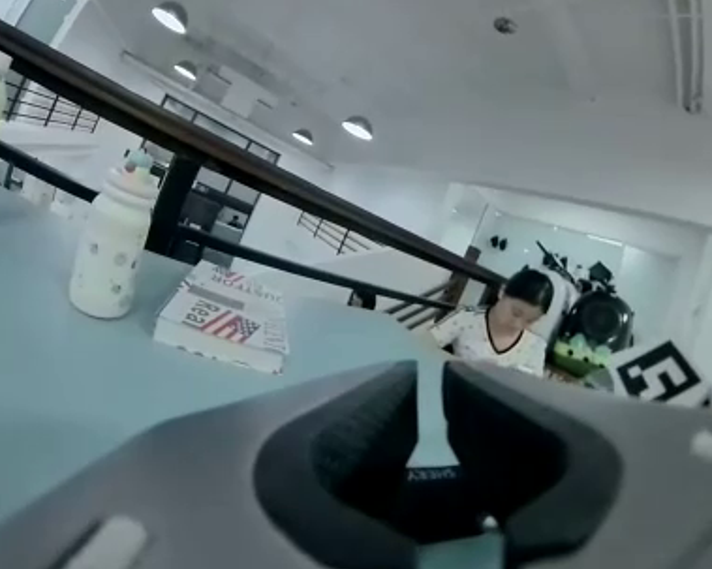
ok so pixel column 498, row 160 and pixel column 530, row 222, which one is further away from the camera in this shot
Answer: pixel column 530, row 222
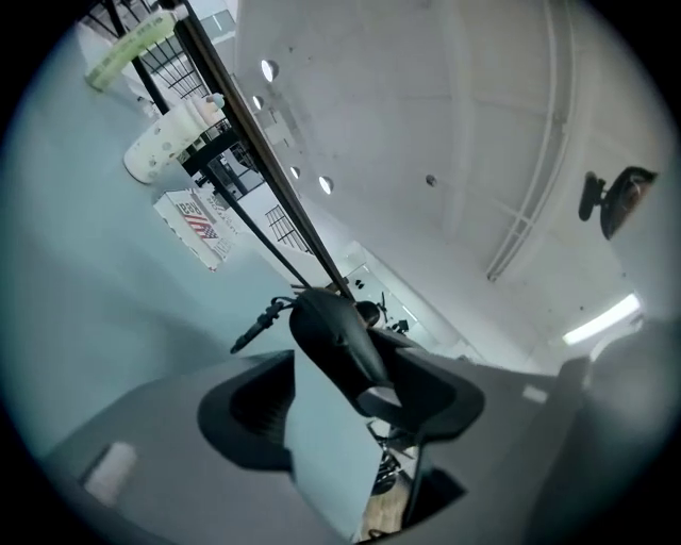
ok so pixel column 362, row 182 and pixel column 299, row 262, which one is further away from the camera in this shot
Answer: pixel column 362, row 182
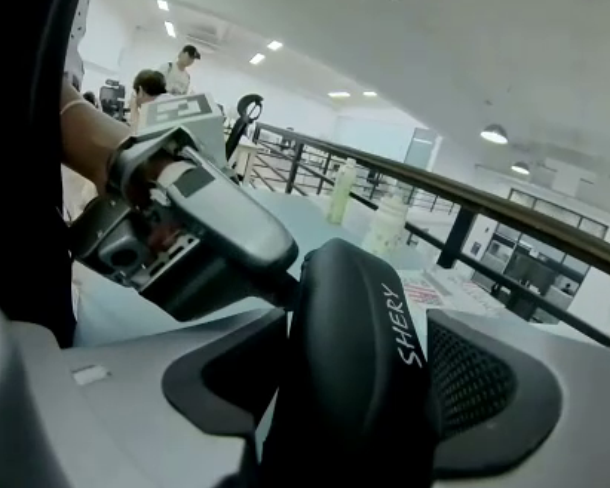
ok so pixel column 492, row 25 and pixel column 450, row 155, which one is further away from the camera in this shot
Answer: pixel column 450, row 155
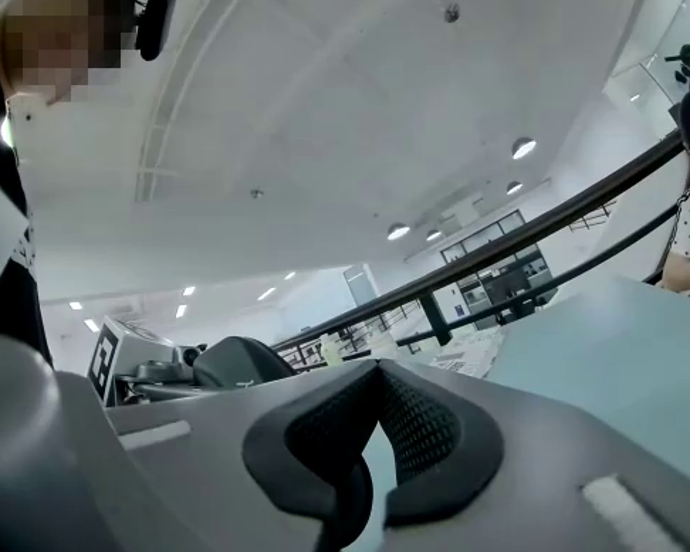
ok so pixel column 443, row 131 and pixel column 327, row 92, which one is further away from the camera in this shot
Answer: pixel column 443, row 131
